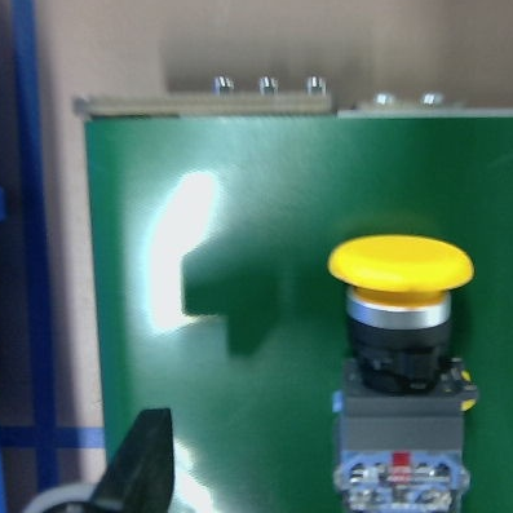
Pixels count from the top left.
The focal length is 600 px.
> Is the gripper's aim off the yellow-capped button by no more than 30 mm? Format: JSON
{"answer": false}
